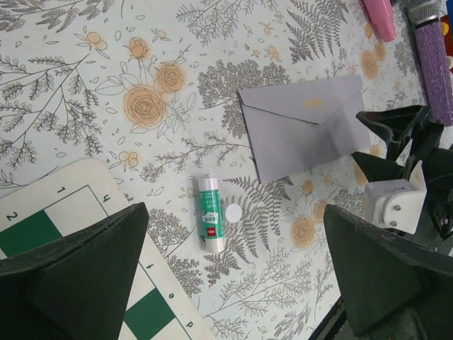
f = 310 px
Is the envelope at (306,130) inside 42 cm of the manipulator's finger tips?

yes

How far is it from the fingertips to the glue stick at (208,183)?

Roughly 15.1 cm.

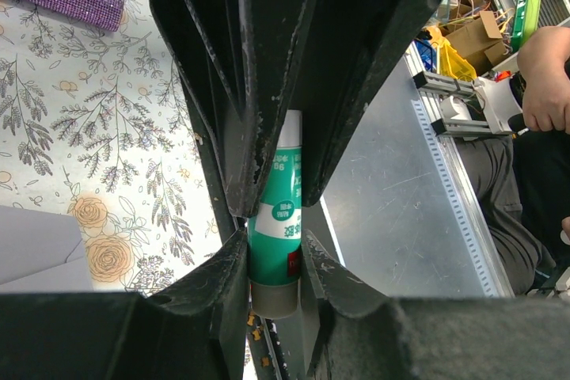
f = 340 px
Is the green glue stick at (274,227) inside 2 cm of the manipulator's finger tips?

no

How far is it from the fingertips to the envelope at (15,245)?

Roughly 21.7 cm.

